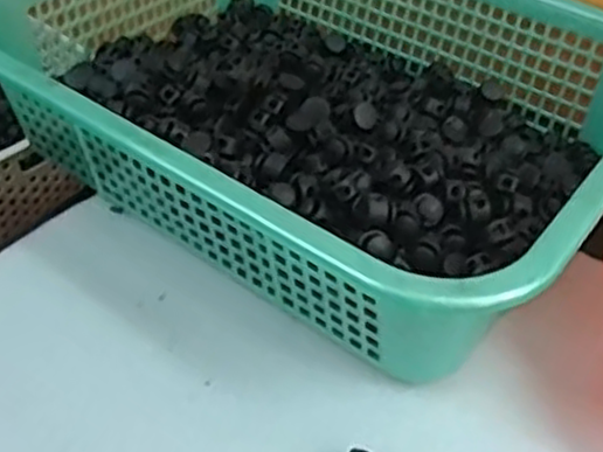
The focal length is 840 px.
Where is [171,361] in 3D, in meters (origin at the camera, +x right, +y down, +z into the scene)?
(-0.066, 0.067, 0.447)

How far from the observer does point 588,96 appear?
21.80 inches

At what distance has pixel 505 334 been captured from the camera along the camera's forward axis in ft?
1.529

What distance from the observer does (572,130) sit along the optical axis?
566mm

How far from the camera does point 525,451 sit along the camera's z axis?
1.358ft

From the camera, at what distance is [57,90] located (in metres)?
0.451

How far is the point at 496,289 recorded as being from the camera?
34.8cm

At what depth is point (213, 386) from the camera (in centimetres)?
43.8

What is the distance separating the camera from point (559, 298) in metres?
0.486

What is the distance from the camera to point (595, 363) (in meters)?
0.452
